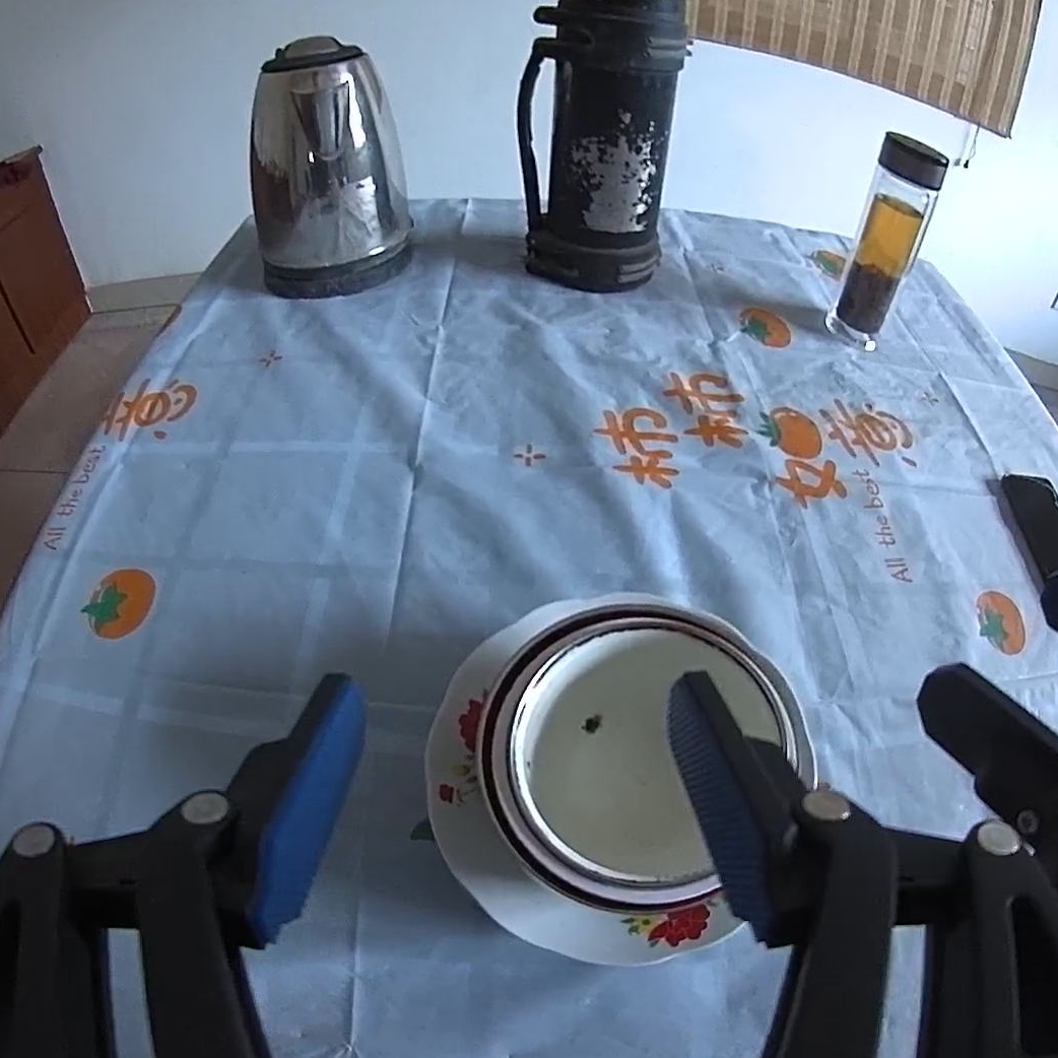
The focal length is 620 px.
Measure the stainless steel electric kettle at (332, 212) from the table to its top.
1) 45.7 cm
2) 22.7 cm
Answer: 2
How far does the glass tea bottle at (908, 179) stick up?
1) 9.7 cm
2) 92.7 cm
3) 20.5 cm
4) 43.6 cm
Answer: 3
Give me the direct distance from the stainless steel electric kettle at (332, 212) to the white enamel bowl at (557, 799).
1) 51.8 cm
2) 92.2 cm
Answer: 1
